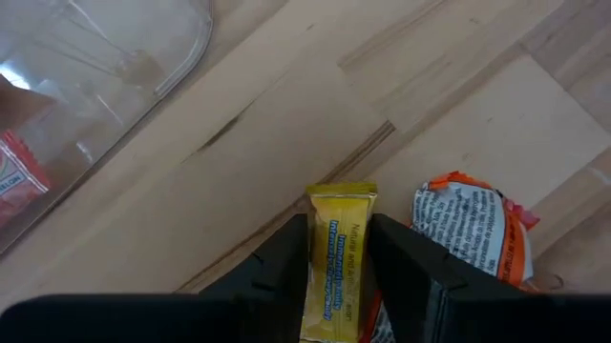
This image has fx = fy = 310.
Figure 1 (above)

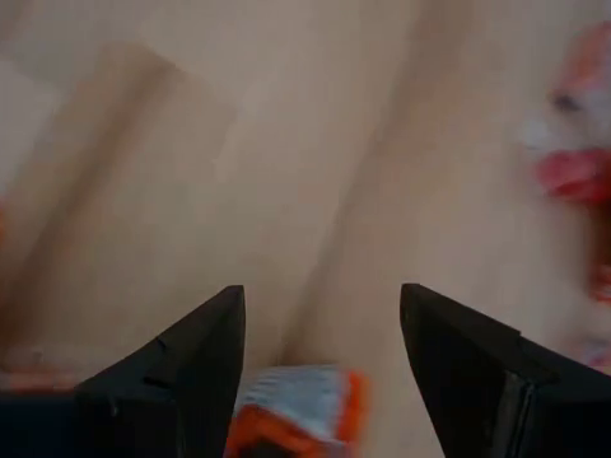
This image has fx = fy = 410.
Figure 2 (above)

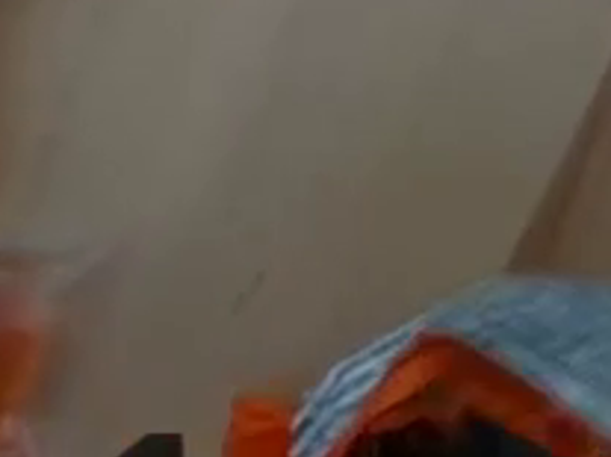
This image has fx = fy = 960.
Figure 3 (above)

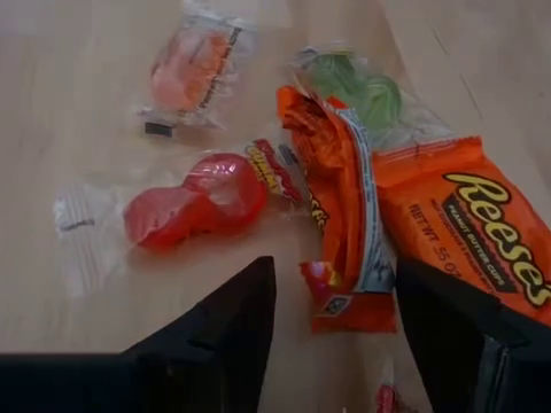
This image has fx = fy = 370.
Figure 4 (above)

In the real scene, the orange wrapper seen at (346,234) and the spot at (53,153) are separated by 10 cm, point to point.
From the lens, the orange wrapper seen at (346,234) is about 10 cm away.
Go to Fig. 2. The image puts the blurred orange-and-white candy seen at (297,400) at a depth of 12 cm.
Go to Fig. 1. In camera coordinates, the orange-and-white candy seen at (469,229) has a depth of 9 cm.
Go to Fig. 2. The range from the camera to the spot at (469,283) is 17 cm.
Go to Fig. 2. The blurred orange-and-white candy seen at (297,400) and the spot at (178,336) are 6 cm apart.
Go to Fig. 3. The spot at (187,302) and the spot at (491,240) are 4 cm apart.
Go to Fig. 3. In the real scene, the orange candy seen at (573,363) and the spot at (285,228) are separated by 4 cm, point to point.
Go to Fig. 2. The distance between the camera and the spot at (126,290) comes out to 12 cm.
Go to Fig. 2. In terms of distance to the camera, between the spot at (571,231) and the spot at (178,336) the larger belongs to the spot at (571,231).
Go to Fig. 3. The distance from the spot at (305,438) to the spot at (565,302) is 3 cm.
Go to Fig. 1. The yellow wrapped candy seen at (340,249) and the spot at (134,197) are 8 cm apart.
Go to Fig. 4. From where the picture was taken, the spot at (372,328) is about 10 cm away.
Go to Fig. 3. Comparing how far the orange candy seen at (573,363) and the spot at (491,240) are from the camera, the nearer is the orange candy seen at (573,363).
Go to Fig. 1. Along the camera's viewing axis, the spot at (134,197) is 12 cm out.
